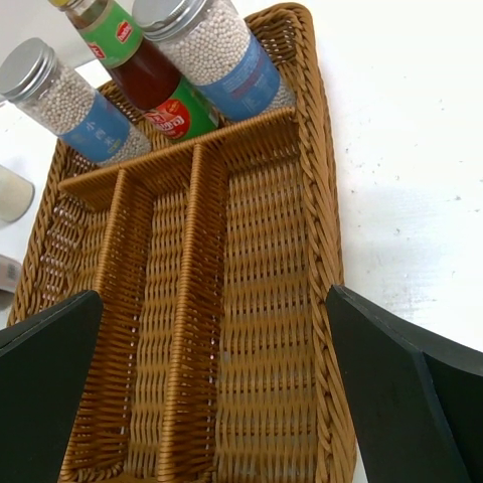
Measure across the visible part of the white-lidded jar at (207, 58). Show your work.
Actual size: about 5.6 cm
Endpoints: (187, 78), (245, 22)
Size in the image = sqrt((245 - 187)^2 + (78 - 22)^2) = 81 px
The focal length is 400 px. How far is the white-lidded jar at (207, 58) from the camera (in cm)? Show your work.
Distance from the camera = focal length * actual size / size in the image = 400 * 5.6 / 81 = 27.7 cm
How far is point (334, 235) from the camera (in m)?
0.239
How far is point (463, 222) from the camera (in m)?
0.261
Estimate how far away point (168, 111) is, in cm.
33.2
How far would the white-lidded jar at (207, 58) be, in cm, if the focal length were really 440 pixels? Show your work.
Distance from the camera = focal length * actual size / size in the image = 440 * 5.6 / 81 = 30.4 cm
